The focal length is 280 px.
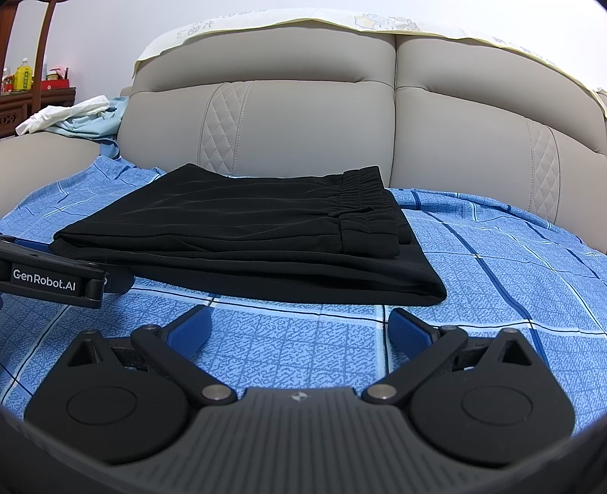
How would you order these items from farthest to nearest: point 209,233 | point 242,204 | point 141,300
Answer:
1. point 242,204
2. point 209,233
3. point 141,300

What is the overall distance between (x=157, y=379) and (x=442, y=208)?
0.467 m

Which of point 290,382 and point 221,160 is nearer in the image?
point 290,382

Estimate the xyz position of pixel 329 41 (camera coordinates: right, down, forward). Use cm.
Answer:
(5.9, -42.7, 47.5)

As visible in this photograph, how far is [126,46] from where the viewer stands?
0.756 metres

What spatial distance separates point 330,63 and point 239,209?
436 mm

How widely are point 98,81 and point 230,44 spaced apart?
84.5cm

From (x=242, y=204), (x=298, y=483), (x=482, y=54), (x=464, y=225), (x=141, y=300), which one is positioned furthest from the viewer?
(x=482, y=54)

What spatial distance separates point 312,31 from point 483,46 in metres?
0.386

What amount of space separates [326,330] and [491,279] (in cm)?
14.1

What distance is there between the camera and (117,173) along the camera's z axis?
515mm

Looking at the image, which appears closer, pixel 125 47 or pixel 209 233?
pixel 209 233

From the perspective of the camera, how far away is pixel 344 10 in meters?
0.472

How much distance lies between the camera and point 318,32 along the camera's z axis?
0.473 metres

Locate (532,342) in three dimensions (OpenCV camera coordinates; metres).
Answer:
(0.135, 0.058, 0.114)

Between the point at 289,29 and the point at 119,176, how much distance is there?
0.494 m

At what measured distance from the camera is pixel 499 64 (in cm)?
39.8

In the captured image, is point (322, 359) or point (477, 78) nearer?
point (322, 359)

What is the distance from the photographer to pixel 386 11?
1.528 feet

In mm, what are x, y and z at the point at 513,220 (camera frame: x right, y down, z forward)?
(365, -39, 378)

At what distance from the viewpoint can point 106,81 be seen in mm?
819

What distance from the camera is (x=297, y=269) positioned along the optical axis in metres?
0.164

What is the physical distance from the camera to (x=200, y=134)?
0.513 m
